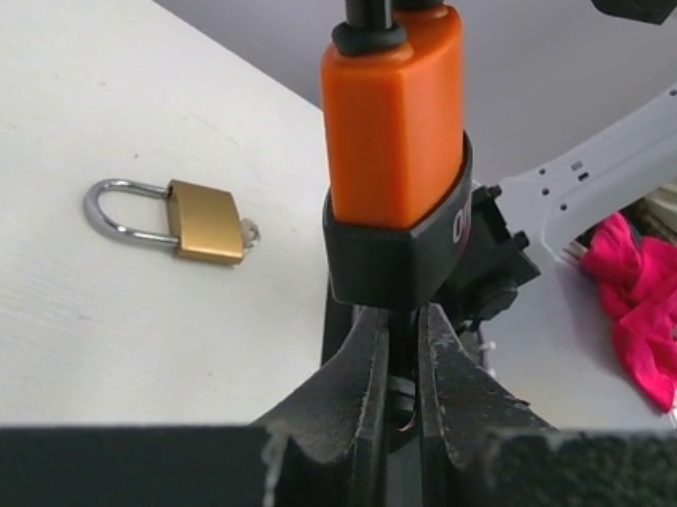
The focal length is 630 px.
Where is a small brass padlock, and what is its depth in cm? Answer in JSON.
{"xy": [208, 230], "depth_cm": 46.5}
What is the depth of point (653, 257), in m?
0.894
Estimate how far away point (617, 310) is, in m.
0.880
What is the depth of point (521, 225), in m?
0.476
